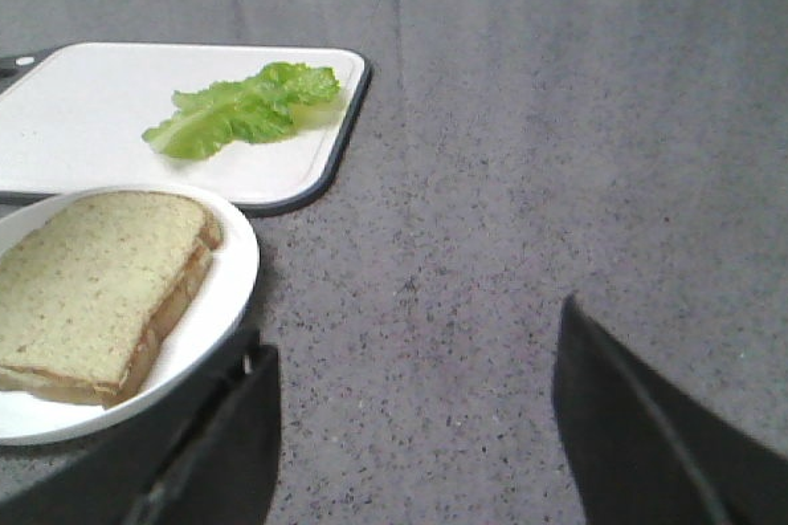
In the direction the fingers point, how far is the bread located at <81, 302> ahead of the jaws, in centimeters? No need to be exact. 19 cm from the fingertips.
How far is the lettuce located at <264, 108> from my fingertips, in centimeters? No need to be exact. Something like 40 cm.
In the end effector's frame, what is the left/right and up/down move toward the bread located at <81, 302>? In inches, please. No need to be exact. Shift 7 in left and 4 in down.
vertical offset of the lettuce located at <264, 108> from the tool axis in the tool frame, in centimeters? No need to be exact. Move the gripper 4 cm down.
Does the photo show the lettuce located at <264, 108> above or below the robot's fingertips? The lettuce located at <264, 108> appears above the robot's fingertips in the photo.
